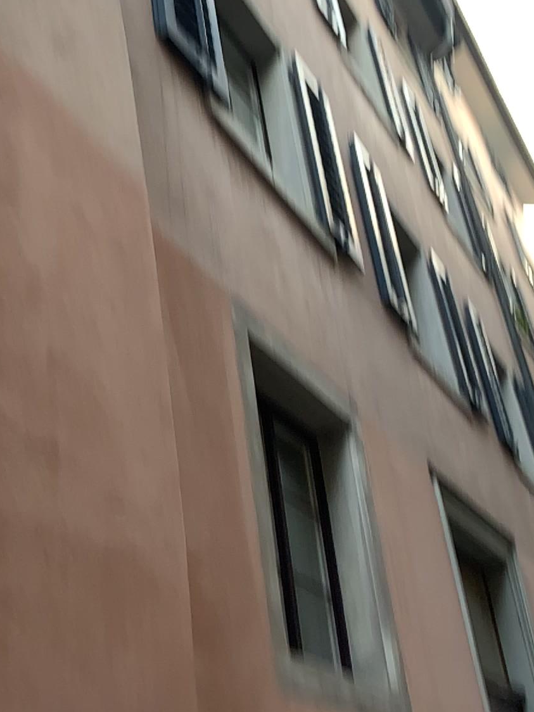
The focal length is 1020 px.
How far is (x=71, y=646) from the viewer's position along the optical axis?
7.00 ft

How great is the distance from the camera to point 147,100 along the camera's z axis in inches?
149

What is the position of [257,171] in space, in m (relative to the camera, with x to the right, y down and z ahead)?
(-0.05, -0.88, 4.83)

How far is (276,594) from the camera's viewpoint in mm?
3754

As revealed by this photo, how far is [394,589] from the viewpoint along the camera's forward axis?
4707 mm

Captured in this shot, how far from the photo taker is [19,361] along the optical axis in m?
2.30

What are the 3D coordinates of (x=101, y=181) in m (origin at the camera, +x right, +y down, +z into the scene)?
(-0.50, -0.52, 3.04)

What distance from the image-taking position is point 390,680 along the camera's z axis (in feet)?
14.1

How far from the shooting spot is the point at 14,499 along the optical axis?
2118 mm

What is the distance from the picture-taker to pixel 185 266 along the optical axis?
364 centimetres

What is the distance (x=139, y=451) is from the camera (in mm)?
2645

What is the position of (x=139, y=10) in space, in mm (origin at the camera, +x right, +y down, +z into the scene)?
(-508, -1366, 3980)
